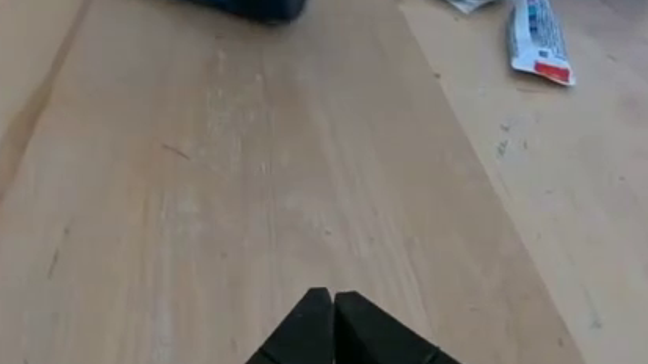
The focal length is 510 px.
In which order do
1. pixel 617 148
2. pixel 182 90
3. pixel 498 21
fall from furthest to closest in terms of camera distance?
1. pixel 498 21
2. pixel 617 148
3. pixel 182 90

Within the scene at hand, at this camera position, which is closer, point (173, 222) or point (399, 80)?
point (173, 222)

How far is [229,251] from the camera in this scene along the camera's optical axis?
0.553 feet

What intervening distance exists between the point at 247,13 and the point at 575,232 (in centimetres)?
20.5

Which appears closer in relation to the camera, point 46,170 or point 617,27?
point 46,170

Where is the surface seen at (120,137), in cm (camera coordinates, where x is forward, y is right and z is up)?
(20.2, -8.2, 1.8)

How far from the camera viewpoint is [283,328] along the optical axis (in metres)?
0.08

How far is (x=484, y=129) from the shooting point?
10.14 inches

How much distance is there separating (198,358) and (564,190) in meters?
0.17

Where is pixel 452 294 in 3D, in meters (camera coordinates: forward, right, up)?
(0.173, 0.043, -0.038)

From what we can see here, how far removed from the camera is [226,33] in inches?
11.20

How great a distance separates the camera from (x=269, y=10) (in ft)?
0.97

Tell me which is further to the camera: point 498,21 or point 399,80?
point 498,21

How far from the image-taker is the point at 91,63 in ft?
0.78

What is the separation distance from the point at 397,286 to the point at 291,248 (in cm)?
3.8

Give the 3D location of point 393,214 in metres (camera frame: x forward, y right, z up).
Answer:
(0.198, 0.026, -0.013)

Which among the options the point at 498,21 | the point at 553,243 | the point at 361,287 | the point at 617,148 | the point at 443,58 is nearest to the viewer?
the point at 361,287

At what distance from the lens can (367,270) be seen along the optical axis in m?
0.17

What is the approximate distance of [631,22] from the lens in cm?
41.2

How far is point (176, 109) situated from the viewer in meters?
0.22

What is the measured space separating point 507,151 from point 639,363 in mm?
109

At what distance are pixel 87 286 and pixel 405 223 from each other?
0.11 m

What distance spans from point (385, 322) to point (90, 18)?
25.3 centimetres
